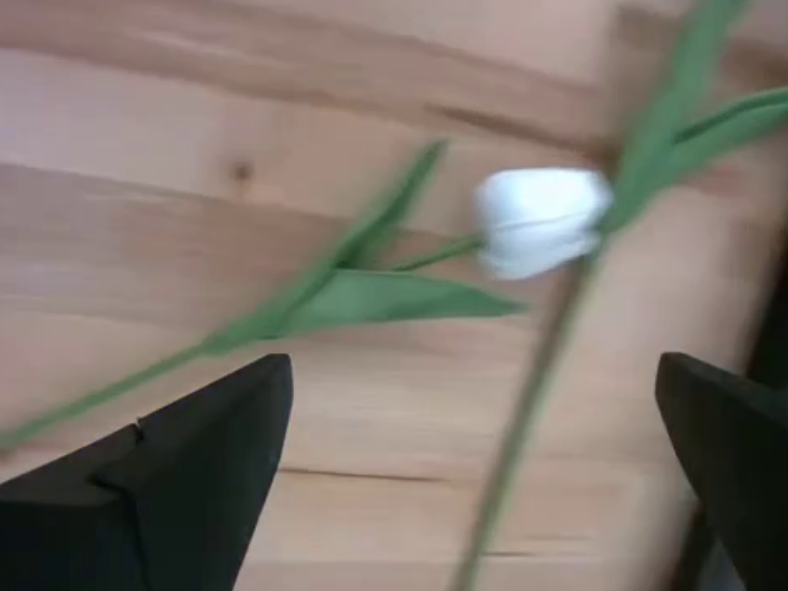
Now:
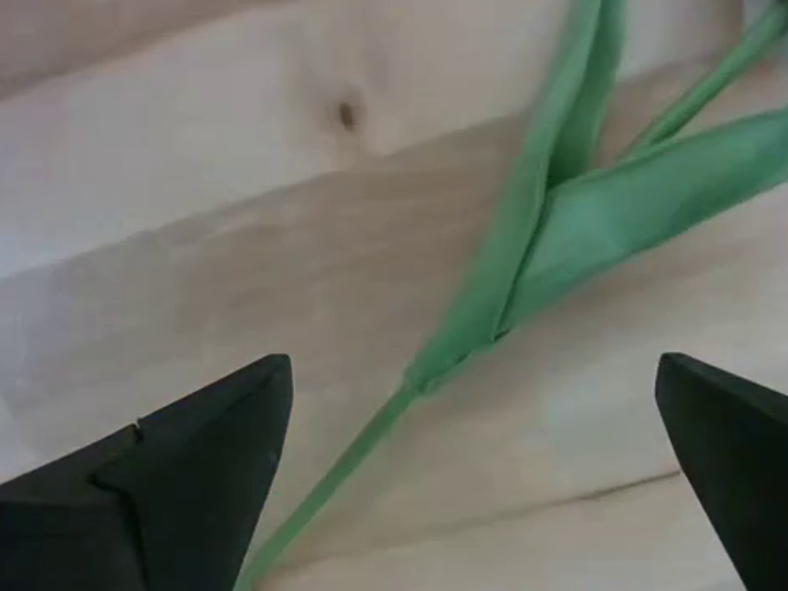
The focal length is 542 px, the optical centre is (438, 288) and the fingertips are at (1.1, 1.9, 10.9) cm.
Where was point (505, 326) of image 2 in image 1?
[277, 333]
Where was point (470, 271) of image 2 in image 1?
[276, 293]
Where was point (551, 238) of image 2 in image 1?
[326, 294]
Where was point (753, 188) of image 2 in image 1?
[424, 314]
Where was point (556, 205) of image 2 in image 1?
[335, 277]
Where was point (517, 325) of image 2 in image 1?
[286, 336]
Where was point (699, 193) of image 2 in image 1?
[399, 305]
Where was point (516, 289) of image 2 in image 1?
[291, 314]
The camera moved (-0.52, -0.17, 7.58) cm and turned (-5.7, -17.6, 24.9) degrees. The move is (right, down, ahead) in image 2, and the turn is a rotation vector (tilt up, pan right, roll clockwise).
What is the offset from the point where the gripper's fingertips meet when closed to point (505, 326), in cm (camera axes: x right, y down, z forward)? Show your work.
In image 1: (277, 333)
Lens distortion: small
Without the rotation = (277, 333) rotated by (5.7, 17.6, -24.9) degrees = (464, 305)
Shift in x = 464 - 505 = -41 px
Pixels from centre = 464 - 438 = 26 px
Depth = (focal length * move right - pixels from centre * move ahead) / shift = (542 * (-0.52) - 26 * 7.58) / (-41) = (-281.84 - 197.08) / (-41) = -478.92 / (-41) = 11.7 cm
Right of the camera = (x - centre x) * depth / focal length = (505 - 438) * 11.7 / 542 = 1.4 cm
Down from the camera = (y - centre y) * depth / focal length = (326 - 288) * 11.7 / 542 = 0.8 cm
Offset = (right, down, depth) - fingertips = (1.4, 0.8, 11.7) - (1.1, 1.9, 10.9) = (0.3, -1.1, 0.8) cm
Would the fingertips close on that exact spot? maybe
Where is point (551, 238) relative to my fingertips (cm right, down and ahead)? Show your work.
In image 1: (326, 294)
Lens distortion: small
Without the rotation = (326, 294) rotated by (5.7, 17.6, -24.9) degrees = (490, 252)
Shift in x = 490 - 551 = -61 px
Pixels from centre = 490 - 438 = 52 px
Depth = (focal length * move right - pixels from centre * move ahead) / shift = (542 * (-0.52) - 52 * 7.58) / (-61) = (-281.84 - 394.16) / (-61) = -676 / (-61) = 11.1 cm
Right of the camera = (x - centre x) * depth / focal length = (551 - 438) * 11.1 / 542 = 2.3 cm
Down from the camera = (y - centre y) * depth / focal length = (238 - 288) * 11.1 / 542 = -1.0 cm
Offset = (right, down, depth) - fingertips = (2.3, -1.0, 11.1) - (1.1, 1.9, 10.9) = (1.2, -2.9, 0.2) cm
Would the fingertips close on that exact spot? no
